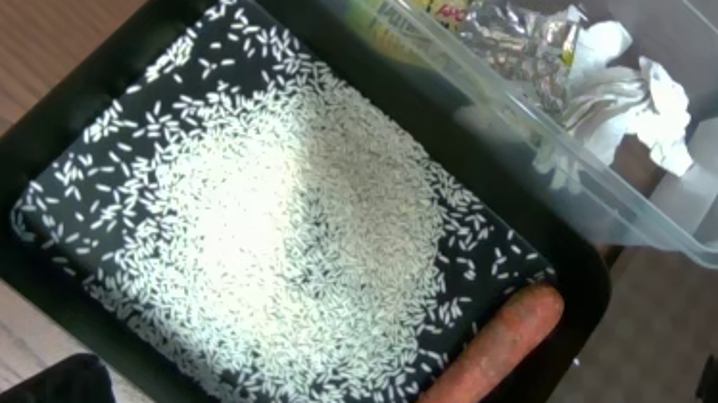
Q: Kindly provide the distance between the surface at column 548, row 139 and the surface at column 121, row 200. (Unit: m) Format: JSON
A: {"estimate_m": 0.207}
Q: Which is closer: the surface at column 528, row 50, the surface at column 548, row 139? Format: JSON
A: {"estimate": "surface at column 548, row 139"}
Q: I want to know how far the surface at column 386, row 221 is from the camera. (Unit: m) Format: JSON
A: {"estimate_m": 0.339}
